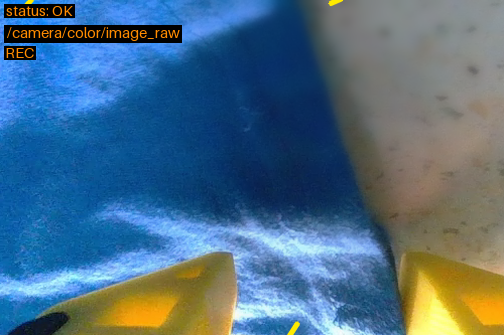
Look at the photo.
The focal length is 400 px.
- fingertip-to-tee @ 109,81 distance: 2.4 inches
